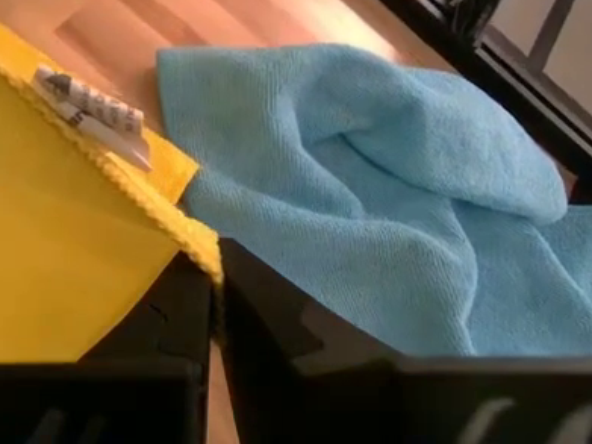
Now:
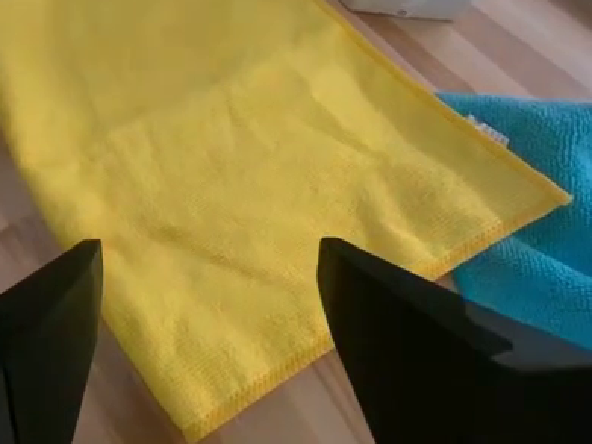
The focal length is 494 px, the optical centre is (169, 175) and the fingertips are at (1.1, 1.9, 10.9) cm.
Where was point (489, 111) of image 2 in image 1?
[208, 64]
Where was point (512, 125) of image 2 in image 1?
[228, 78]
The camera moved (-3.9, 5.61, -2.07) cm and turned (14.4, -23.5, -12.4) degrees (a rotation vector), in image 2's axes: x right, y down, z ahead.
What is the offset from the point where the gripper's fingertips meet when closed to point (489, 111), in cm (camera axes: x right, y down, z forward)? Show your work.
Match in image 1: (208, 64)
Lens distortion: small
Without the rotation = (208, 64) rotated by (-14.4, 23.5, 12.4) degrees = (440, 221)
Shift in y = 221 - 111 = 110 px
Pixels from centre = 221 - 175 = 46 px
Depth = (focal length * move down - pixels from centre * move ahead) / shift = (494 * 5.61 - 46 * (-2.07)) / 110 = (2771.34 - (-95.22)) / 110 = 2866.56 / 110 = 26.1 cm
Right of the camera ≈ 17.1 cm
Down from the camera ≈ -3.4 cm
Offset = (right, down, depth) - fingertips = (17.1, -3.4, 26.1) - (1.1, 1.9, 10.9) = (16.0, -5.3, 15.2) cm
Between the fingers? no
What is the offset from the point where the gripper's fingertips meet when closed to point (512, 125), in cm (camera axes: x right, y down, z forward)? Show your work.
Match in image 1: (228, 78)
Lens distortion: small
Without the rotation = (228, 78) rotated by (-14.4, 23.5, 12.4) degrees = (464, 240)
Shift in y = 240 - 125 = 115 px
Pixels from centre = 240 - 175 = 65 px
Depth = (focal length * move down - pixels from centre * move ahead) / shift = (494 * 5.61 - 65 * (-2.07)) / 115 = (2771.34 - (-134.55)) / 115 = 2905.89 / 115 = 25.3 cm
Right of the camera ≈ 17.8 cm
Down from the camera ≈ -2.6 cm
Offset = (right, down, depth) - fingertips = (17.8, -2.6, 25.3) - (1.1, 1.9, 10.9) = (16.7, -4.5, 14.4) cm
Between the fingers? no
